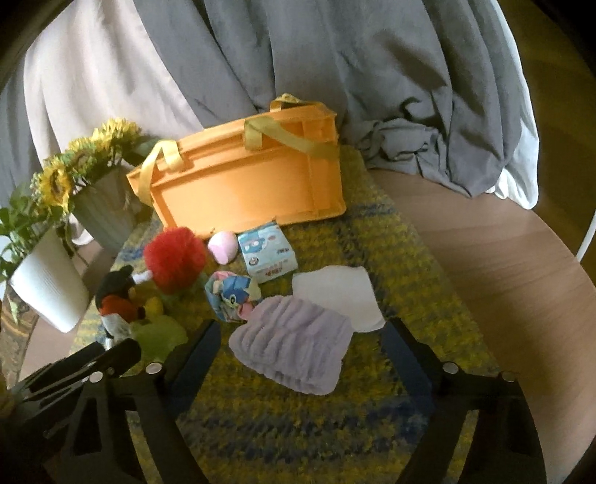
Checking: how far is the lilac cloth at <294, 346> from my camera right now (cm)? Format: JSON
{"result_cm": 13.4}
the point at <488, 168> further from lens than the point at <452, 174>
Format: JSON
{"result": false}
What's the camera's distance to the point at <122, 347> (cm)? Format: JSON
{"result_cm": 11.1}
Depth to the point at <469, 150>, please. I need it in cm. Format: JSON
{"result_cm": 28.7}
Now determine: the point at <379, 146> or the point at <383, 432>, which is farther from the camera? Format: JSON
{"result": "point at <379, 146>"}
